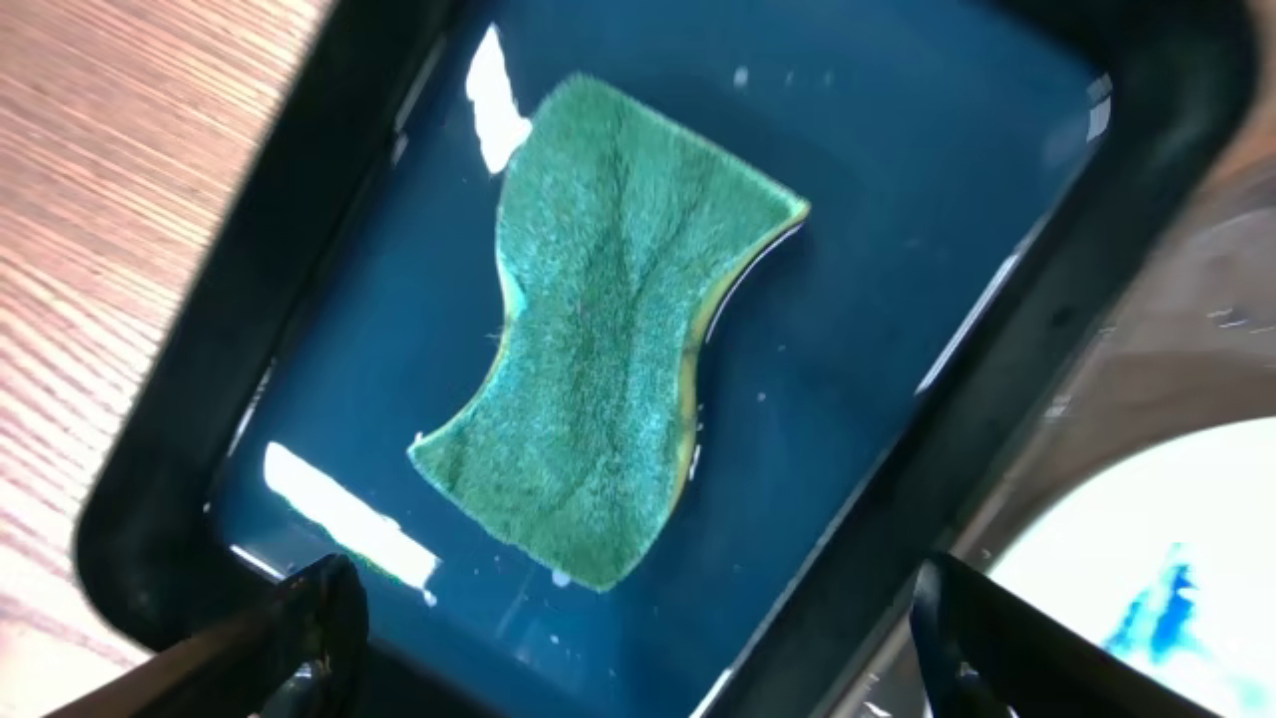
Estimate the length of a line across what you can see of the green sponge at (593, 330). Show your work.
Real span ~ 11.4 cm
Edges: (499, 540), (684, 131)
Apparent span = sqrt((684 - 499)**2 + (540 - 131)**2) = 449 px
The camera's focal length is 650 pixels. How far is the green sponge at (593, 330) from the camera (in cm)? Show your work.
Depth = focal length * real span / apparent span = 650 * 11.4 / 449 = 16.5 cm
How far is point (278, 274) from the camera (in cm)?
17.6
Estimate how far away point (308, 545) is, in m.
0.20
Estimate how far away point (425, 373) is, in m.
0.20
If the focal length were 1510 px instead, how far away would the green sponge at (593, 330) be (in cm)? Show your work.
Depth = focal length * real span / apparent span = 1510 * 11.4 / 449 = 38.3 cm
